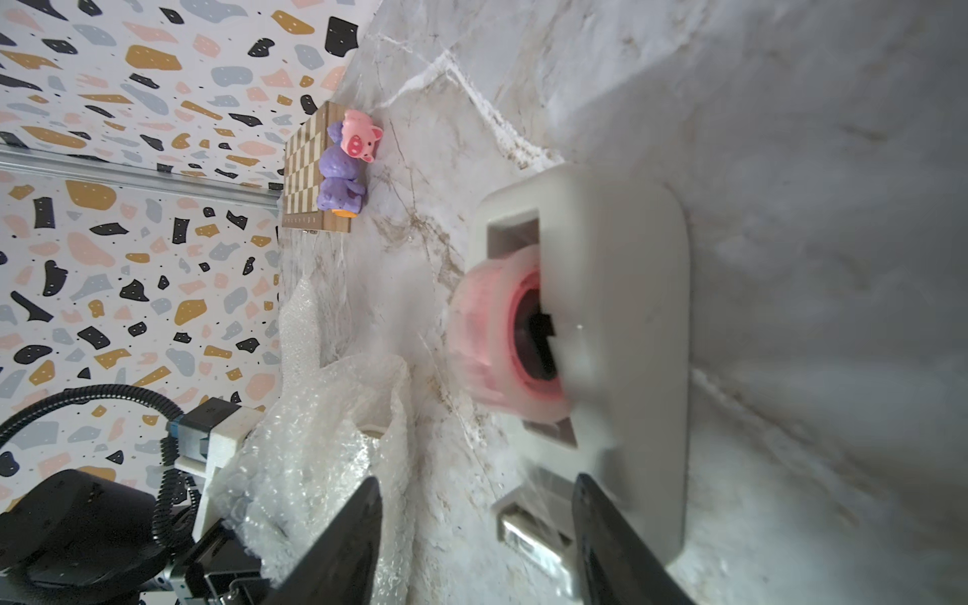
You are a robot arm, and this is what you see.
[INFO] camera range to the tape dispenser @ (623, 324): 8.8 cm
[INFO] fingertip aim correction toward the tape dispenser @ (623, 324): 3.7 cm to the right / 4.4 cm up
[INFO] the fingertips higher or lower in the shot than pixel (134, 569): higher
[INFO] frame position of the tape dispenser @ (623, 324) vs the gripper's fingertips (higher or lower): higher
